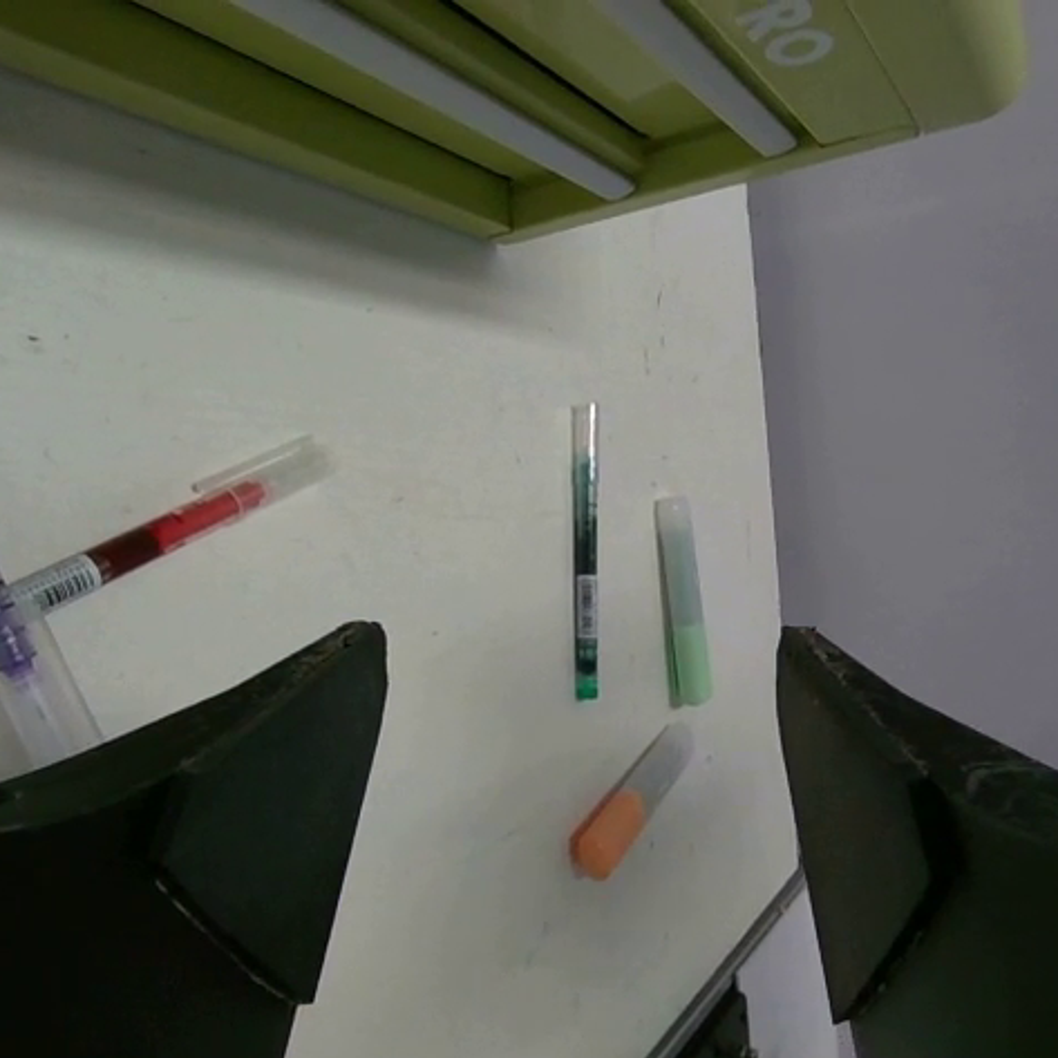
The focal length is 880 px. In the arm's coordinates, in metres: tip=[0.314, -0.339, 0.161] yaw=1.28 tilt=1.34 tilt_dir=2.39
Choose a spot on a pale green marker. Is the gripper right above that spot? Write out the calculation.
Pale green marker: pixel (692, 676)
Going straight down, the gripper lands at: (75, 659)
Offset right in the image ≈ 0.335 m
Offset up in the image ≈ 0.004 m
Image right, in the arm's axes = (cos(yaw), sin(yaw)) = (cos(1.28), sin(1.28)) = (0.287, 0.958)
Image up, in the arm's axes = (-sin(yaw), cos(yaw)) = (-0.958, 0.287)
Move = offset right × image right + offset up × image up = 0.335 × (0.287, 0.958) + 0.004 × (-0.958, 0.287) = (0.092, 0.322) m
New position = tip + move = (0.314, -0.339) + (0.092, 0.322) = (0.406, -0.017) m
Length of the move = √(0.092² + 0.322²) = 0.335 m
Lined up (within 0.02 m)? 0.335 ≥ 0.02, so no
